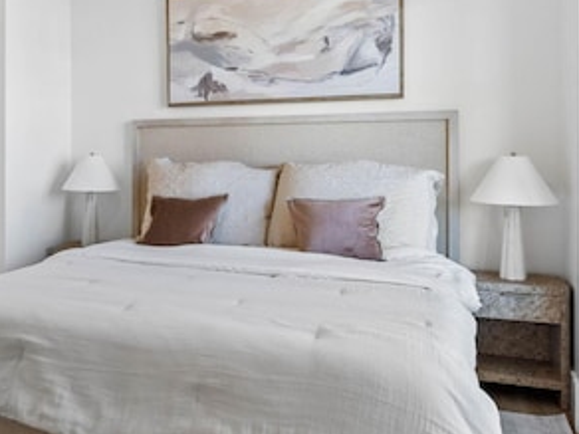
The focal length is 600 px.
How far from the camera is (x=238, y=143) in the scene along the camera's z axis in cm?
354

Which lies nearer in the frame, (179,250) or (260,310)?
(260,310)

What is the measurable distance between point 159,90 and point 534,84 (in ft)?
6.83

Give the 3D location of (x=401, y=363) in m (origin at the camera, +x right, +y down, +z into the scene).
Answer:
(0.25, 0.35, 1.55)

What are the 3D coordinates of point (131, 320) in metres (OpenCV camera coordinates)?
(-0.47, 0.30, 1.74)

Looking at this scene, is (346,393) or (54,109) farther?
(54,109)

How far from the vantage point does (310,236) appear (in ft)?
9.24

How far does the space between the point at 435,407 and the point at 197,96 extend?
2568 mm

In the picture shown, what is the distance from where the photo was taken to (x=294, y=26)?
3.41 meters

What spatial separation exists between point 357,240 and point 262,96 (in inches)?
46.5

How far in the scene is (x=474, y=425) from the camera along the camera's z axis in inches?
60.5

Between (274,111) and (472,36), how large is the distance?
1.11 metres

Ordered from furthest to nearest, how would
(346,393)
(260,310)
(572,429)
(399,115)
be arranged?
(399,115)
(572,429)
(260,310)
(346,393)

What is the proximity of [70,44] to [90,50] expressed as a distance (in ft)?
0.53

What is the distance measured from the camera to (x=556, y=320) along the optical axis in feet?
9.44

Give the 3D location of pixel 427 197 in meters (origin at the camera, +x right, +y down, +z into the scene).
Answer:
(0.63, -0.11, 3.01)

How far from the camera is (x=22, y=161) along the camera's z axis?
3407mm

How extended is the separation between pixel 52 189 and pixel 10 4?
1.19m

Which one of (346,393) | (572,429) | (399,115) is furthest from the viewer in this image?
(399,115)

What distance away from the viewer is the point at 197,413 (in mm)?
1590

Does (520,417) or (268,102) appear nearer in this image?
(520,417)

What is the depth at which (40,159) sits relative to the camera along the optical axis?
3.57m

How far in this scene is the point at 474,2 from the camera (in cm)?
324
